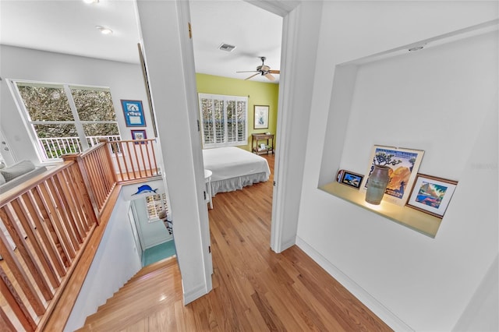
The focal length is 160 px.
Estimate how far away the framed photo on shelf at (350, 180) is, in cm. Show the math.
Opposite edges: (340, 175), (362, 181)
True size ≈ 21.7 cm
Size in the image = sqrt((362 - 340)^2 + (181 - 175)^2) = 23 px
Depth = focal length * true size / size in the image = 160 * 21.7 / 23 = 151.0 cm
